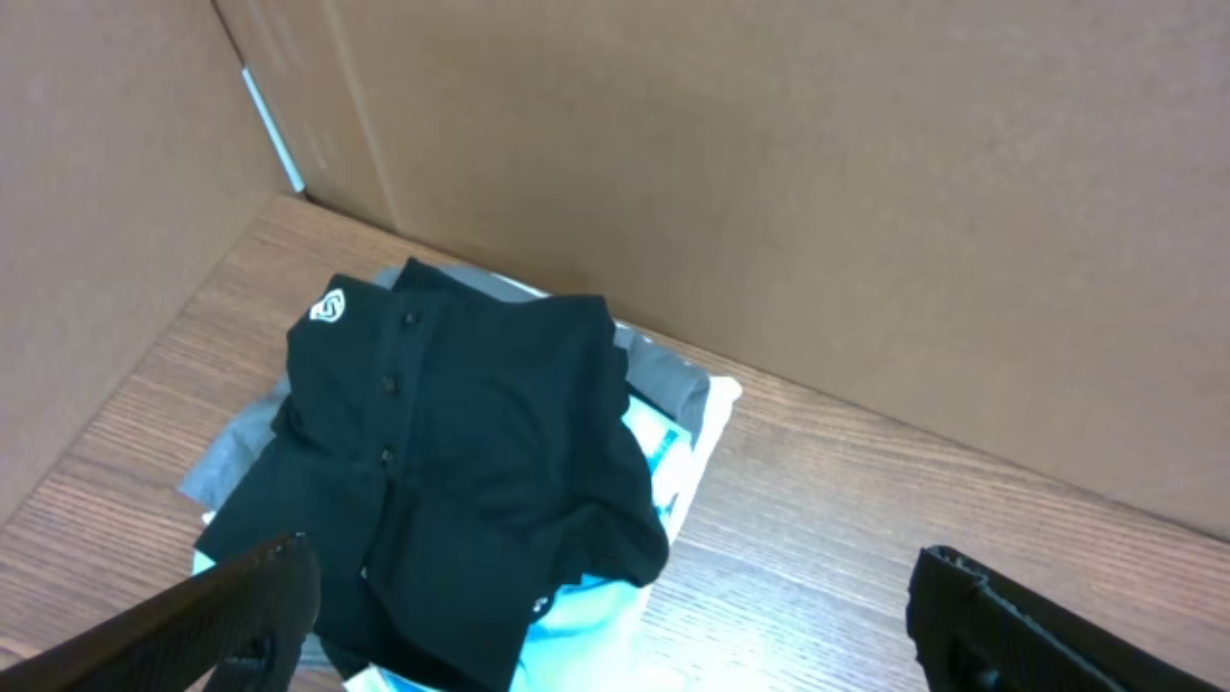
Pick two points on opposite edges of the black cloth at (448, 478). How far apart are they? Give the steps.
Physical size ≈ 22.2 cm
Opposite edges: (272, 443), (658, 521)
Apparent size = sqrt((658 - 272)^2 + (521 - 443)^2) = 394 px
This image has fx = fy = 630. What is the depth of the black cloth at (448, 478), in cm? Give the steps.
Distance = focal length * physical size / apparent size = 630 * 22.2 / 394 = 35.5 cm
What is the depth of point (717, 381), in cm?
50.0
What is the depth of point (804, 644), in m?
0.458
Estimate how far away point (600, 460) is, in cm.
35.5
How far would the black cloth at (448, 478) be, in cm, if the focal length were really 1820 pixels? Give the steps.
Distance = focal length * physical size / apparent size = 1820 * 22.2 / 394 = 102.5 cm
